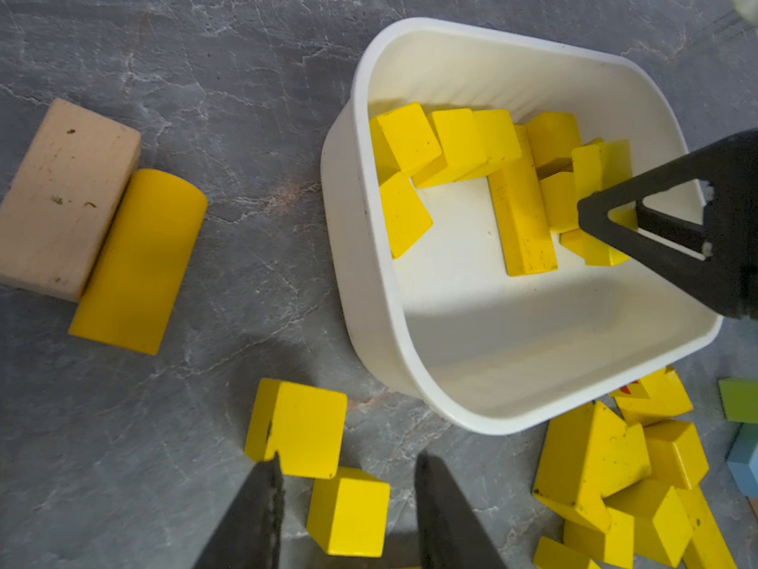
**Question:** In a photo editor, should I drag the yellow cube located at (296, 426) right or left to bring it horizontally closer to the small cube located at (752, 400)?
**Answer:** Right

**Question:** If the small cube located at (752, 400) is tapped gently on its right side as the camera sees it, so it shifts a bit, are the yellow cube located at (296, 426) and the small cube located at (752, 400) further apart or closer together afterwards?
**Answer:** Closer together

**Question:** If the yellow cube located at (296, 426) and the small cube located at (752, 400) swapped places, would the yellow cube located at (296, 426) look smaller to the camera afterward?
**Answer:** Yes

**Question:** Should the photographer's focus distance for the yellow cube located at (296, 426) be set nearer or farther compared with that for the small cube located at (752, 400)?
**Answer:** Nearer

